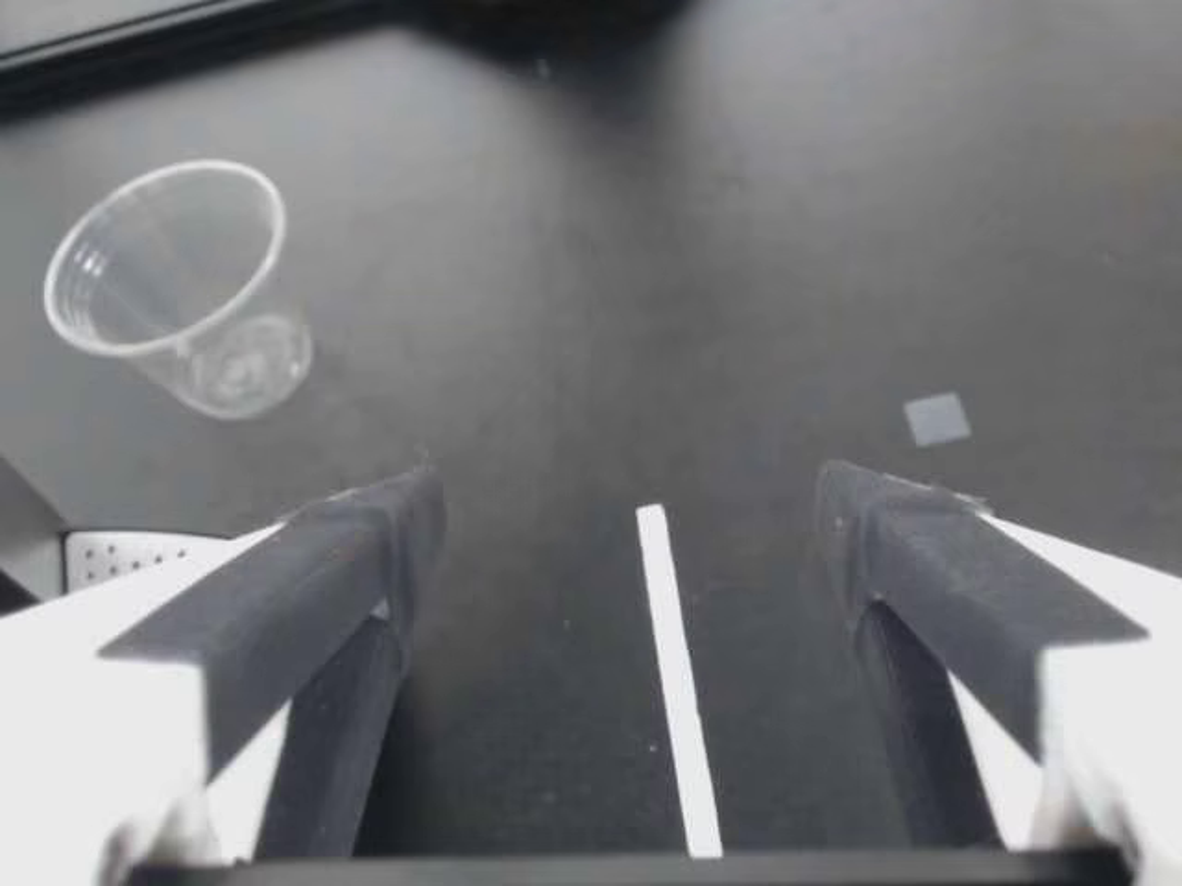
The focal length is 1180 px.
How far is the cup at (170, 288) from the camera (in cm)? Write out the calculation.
Physical span ≈ 9.1 cm
Edge pixels: (148, 173), (194, 409)
Span in the image = √((194 − 148)² + (409 − 173)²) = 240 px
Distance = focal length × physical span ÷ span in the image = 1180 × 9.1 ÷ 240 = 44.7 cm
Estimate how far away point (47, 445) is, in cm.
47.5
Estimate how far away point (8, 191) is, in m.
0.565
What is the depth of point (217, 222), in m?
0.462
